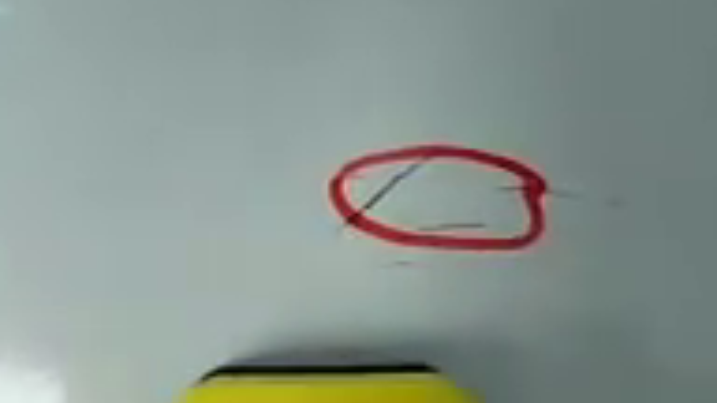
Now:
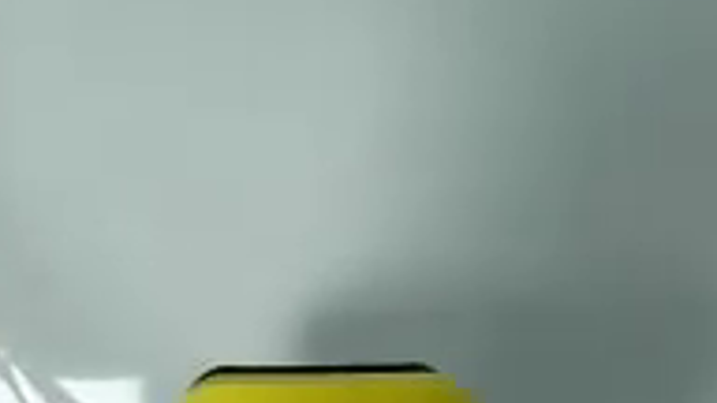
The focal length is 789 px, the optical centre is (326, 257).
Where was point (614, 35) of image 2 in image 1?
out of view
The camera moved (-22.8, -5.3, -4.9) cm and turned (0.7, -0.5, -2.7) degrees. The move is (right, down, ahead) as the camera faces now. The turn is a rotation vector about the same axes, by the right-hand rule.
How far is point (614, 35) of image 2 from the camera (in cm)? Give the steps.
Same point in image 1: out of view, so can't triangulate
Depth by eye: about 19.8 cm
